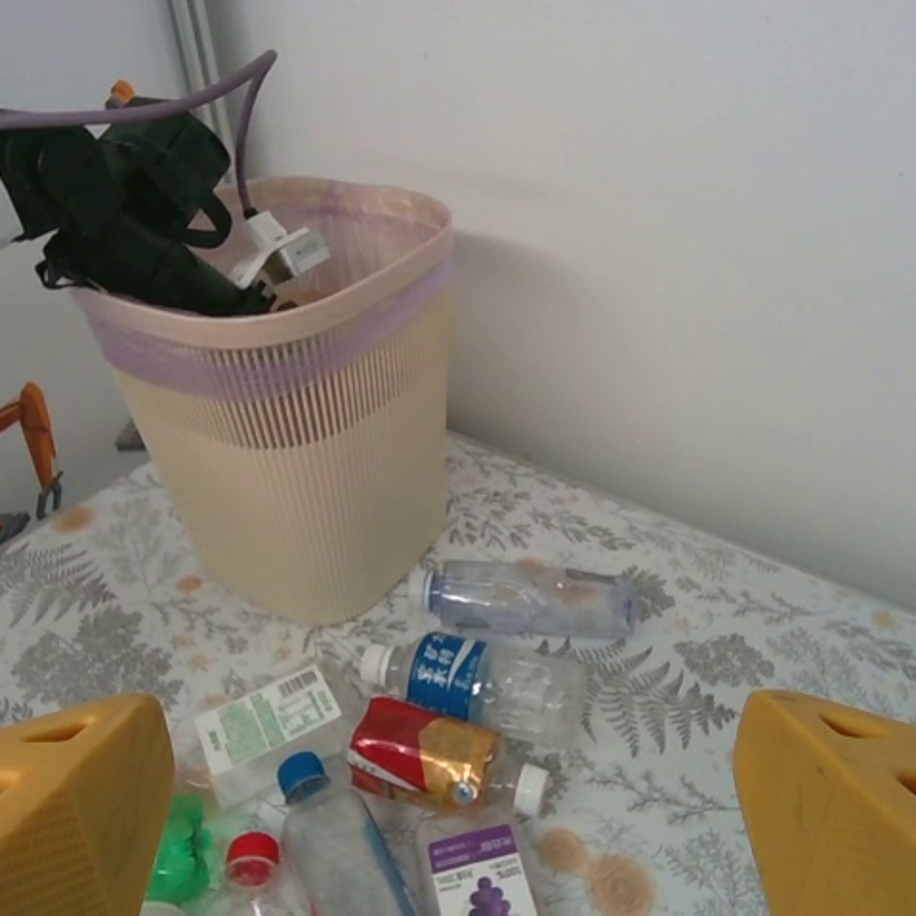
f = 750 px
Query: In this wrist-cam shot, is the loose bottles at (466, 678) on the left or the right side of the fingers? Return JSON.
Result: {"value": "right"}
